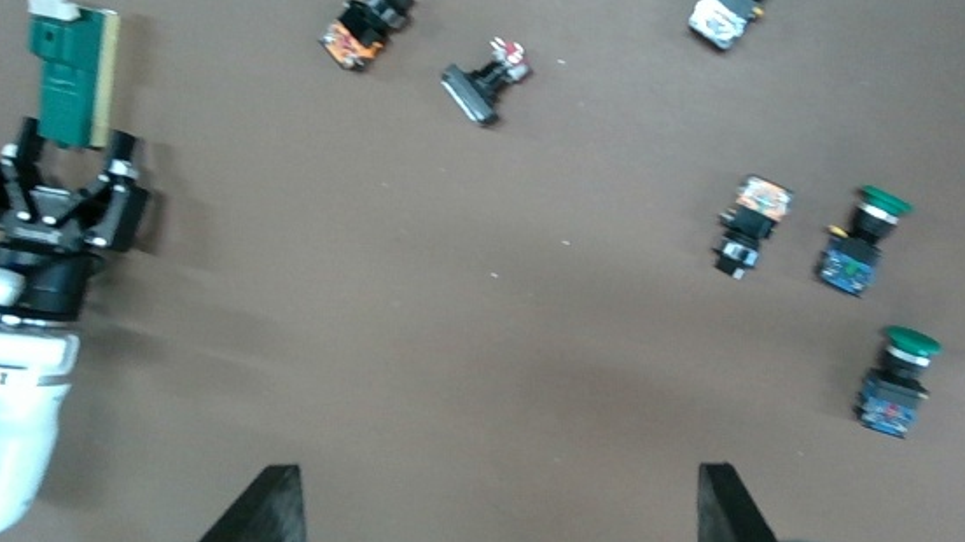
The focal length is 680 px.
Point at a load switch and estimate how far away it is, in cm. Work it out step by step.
Position in the image: (72, 83)
Opposite edges: (73, 2), (73, 147)
Span in the image = 147 − 2 = 145 px
Physical span ≈ 12.6 cm
Depth = focal length × physical span ÷ span in the image = 680 × 12.6 ÷ 145 = 59.1 cm
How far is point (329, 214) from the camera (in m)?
0.60
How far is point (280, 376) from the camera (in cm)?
62.7
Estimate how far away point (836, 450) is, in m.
0.55
